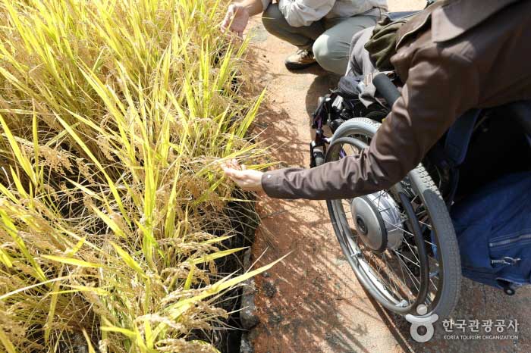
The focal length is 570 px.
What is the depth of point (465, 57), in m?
1.114
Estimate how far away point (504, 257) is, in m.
1.342
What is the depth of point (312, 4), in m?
2.126
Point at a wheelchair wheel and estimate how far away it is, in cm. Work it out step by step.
Location: (397, 235)
Edge pixels: (342, 124), (439, 317)
Size in pixels = √((439 - 342)² + (317 - 124)²) = 216 px
Real size ≈ 58.0 cm
Depth = focal length × real size / size in pixels = 570 × 58.0 / 216 = 153.1 cm
